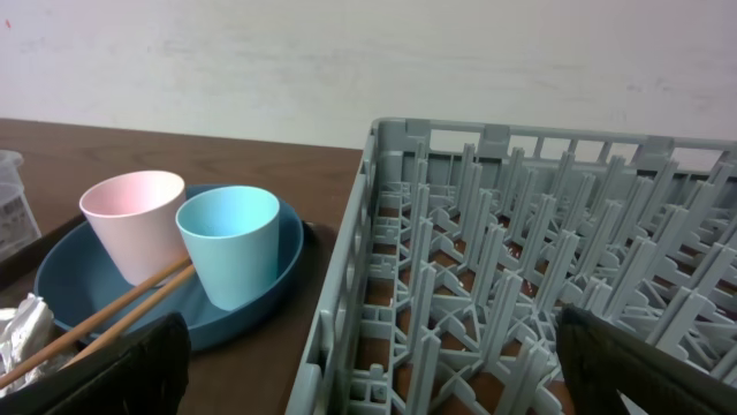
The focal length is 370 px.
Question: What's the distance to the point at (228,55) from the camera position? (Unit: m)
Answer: 0.573 m.

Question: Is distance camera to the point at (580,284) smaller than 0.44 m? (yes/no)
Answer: Yes.

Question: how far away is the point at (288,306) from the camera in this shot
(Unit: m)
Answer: 0.322 m.

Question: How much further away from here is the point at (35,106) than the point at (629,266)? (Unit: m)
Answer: 0.393 m.

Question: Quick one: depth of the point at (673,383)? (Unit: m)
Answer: 0.061 m.

